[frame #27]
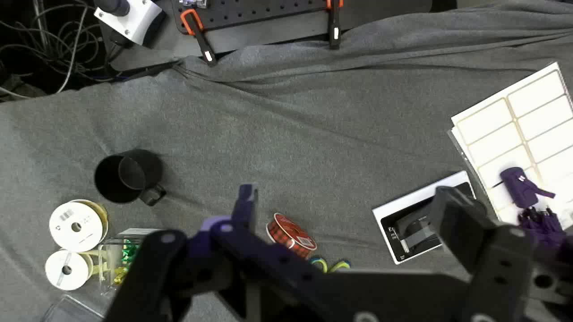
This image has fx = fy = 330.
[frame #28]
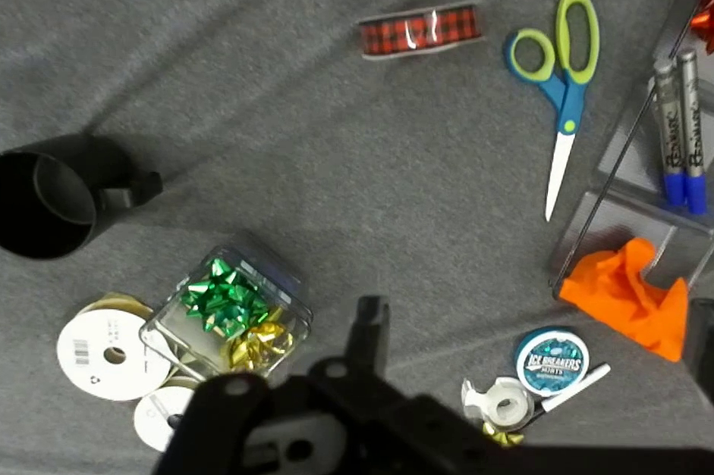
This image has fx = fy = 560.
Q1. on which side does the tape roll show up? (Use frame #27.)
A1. Left.

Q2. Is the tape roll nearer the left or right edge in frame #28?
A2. Left.

